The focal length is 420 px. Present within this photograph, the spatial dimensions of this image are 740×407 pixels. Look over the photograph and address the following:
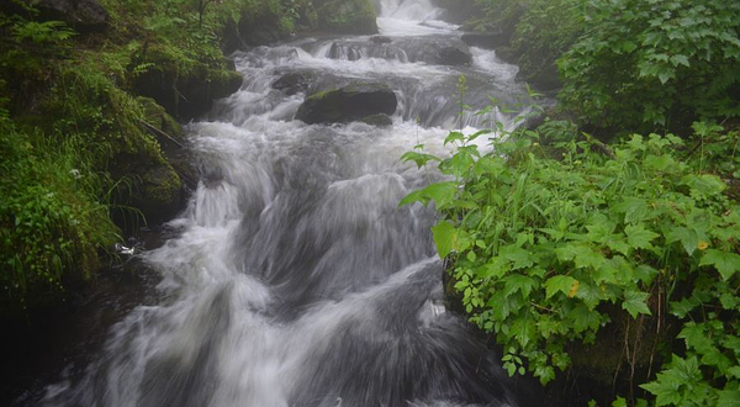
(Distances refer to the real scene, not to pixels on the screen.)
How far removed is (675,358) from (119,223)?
529 cm

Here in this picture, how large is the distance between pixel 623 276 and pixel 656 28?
254cm

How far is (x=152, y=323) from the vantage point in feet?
13.0

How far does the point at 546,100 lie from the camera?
8859mm

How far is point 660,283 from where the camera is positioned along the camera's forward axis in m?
2.56

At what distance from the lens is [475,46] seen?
14492 millimetres

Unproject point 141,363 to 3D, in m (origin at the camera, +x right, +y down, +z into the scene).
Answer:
(-1.97, 1.38, 3.64)

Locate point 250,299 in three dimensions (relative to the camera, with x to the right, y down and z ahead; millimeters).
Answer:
(-1273, 1022, 4520)

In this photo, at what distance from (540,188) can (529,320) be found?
1.05m

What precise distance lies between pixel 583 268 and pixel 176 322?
354cm

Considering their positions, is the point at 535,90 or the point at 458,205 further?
the point at 535,90

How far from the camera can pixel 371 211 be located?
5812 millimetres

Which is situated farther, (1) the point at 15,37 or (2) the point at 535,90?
(2) the point at 535,90

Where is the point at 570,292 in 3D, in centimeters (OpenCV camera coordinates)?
(113, 50, 238)

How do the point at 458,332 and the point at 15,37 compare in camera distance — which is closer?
the point at 458,332

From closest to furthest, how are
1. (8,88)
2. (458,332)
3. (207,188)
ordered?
1. (458,332)
2. (8,88)
3. (207,188)

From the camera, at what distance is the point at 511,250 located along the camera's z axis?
8.73 ft

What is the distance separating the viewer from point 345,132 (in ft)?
26.3

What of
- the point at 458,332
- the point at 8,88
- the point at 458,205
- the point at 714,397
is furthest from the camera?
the point at 8,88

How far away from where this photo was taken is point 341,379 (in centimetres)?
363

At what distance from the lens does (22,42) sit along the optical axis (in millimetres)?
4770

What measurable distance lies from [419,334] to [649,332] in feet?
5.89

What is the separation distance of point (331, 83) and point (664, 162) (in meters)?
7.99
